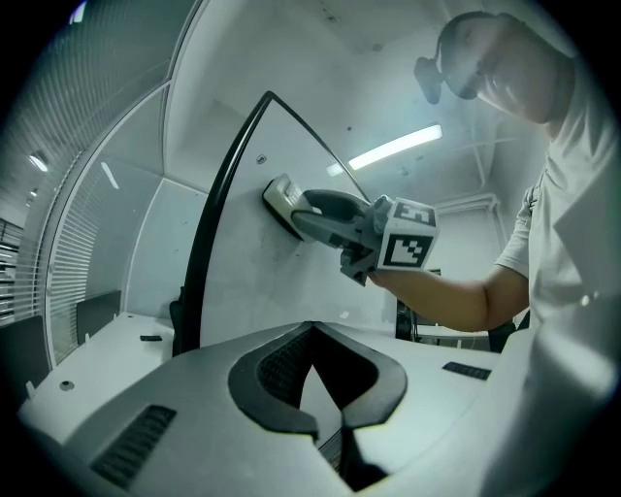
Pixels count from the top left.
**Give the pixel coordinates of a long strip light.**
(x=392, y=147)

